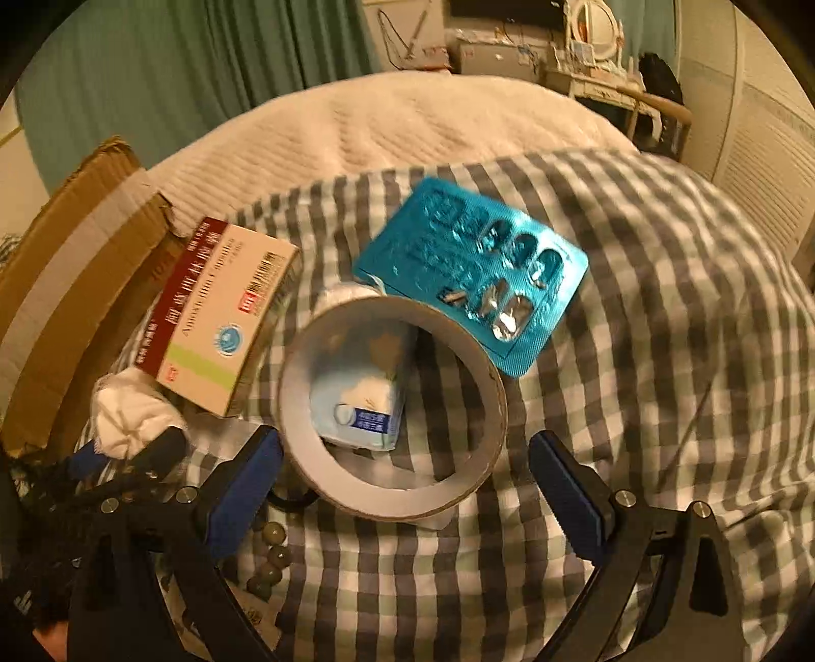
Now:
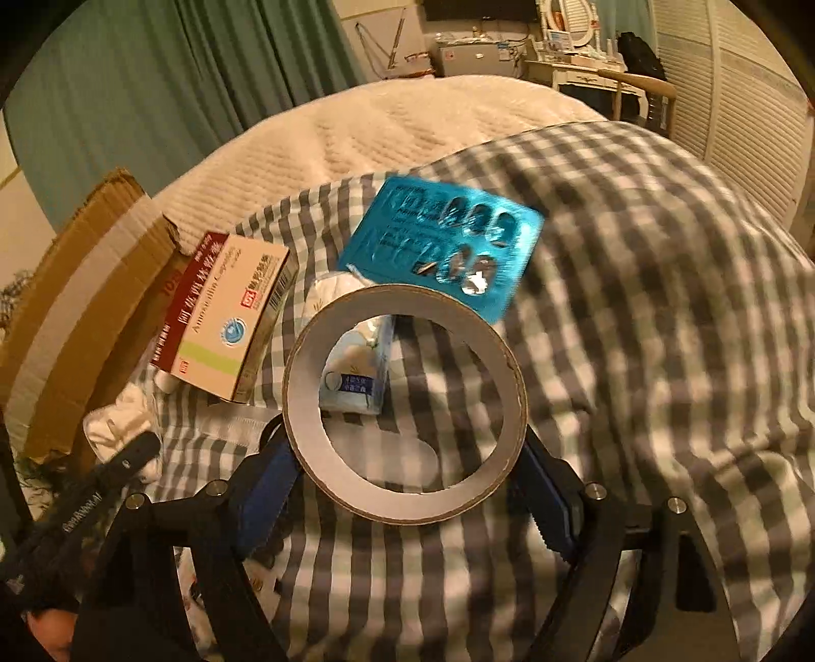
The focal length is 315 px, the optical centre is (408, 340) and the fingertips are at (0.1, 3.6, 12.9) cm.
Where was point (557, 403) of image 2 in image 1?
[582, 453]
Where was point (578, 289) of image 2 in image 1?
[625, 336]
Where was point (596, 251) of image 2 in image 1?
[650, 299]
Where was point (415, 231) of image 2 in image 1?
[446, 249]
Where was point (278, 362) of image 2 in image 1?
[277, 375]
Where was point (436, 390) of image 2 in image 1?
[457, 427]
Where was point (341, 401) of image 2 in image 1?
[352, 437]
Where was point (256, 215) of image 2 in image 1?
[261, 202]
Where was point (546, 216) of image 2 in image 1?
[594, 253]
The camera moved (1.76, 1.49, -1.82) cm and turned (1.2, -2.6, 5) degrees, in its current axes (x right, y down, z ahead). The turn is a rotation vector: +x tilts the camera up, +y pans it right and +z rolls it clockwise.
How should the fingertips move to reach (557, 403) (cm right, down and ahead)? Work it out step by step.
Match in image 1: (582, 453)
Lens distortion: too large to triangulate
Estimated depth ≈ 12.3 cm
Right of the camera ≈ 6.4 cm
Down from the camera ≈ 2.7 cm
Offset = (right, down, depth) - fingertips = (6.4, 2.7, 12.3) - (0.1, 3.6, 12.9) = (6.3, -0.9, -0.6) cm
If I closed now, would that point be between the fingertips? no
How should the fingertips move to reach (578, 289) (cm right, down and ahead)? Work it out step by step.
Match in image 1: (625, 336)
Lens distortion: too large to triangulate
Estimated depth ≈ 11.6 cm
Right of the camera ≈ 7.1 cm
Down from the camera ≈ -2.1 cm
Offset = (right, down, depth) - fingertips = (7.1, -2.1, 11.6) - (0.1, 3.6, 12.9) = (7.0, -5.7, -1.3) cm
If I closed now, would that point be between the fingertips? no
